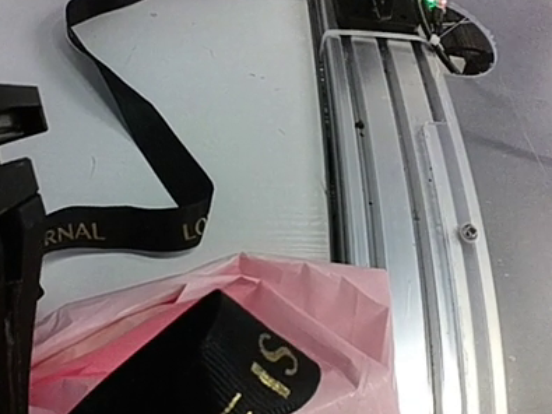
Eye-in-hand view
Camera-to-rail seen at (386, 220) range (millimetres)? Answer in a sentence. As far as I can tell, the rail seen at (386, 220) is 279 mm from the camera.
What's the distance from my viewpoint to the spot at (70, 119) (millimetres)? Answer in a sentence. The spot at (70, 119) has a depth from the camera of 303 mm.
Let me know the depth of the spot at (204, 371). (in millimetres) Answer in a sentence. The camera is separated from the spot at (204, 371) by 83 mm.
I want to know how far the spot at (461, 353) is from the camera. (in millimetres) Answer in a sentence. The estimated depth of the spot at (461, 353) from the camera is 243 mm.
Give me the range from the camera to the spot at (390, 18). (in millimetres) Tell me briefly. The spot at (390, 18) sits 361 mm from the camera.
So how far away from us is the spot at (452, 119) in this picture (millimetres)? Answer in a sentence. The spot at (452, 119) lies at roughly 322 mm from the camera.
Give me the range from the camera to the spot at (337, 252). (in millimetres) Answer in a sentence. The distance between the lens and the spot at (337, 252) is 278 mm.
